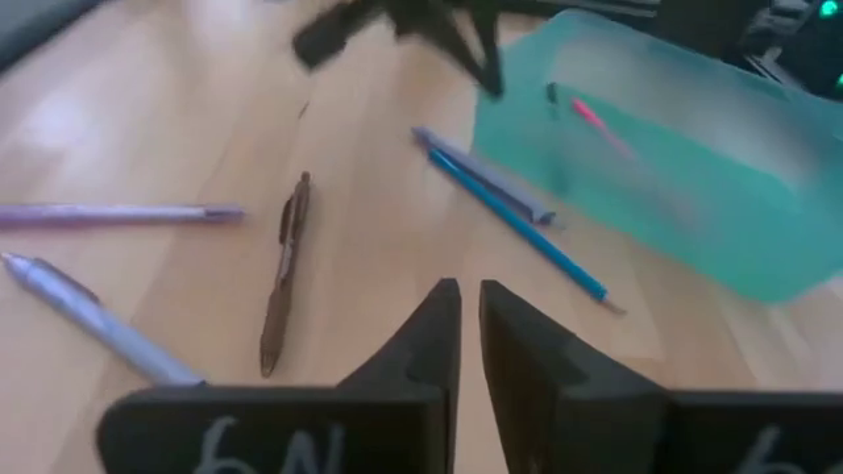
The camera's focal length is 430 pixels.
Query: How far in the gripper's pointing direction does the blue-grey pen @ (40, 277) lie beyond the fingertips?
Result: Approximately 9.4 centimeters
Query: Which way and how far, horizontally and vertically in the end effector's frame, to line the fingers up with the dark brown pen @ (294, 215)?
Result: Left by 9.0 centimeters, down by 2.6 centimeters
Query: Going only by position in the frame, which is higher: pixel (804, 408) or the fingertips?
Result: The fingertips
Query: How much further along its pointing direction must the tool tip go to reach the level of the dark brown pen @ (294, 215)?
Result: Approximately 16.0 centimeters
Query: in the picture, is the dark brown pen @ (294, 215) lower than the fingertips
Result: No
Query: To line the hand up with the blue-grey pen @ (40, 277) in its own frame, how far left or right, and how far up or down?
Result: Left by 20.0 centimeters, down by 3.7 centimeters
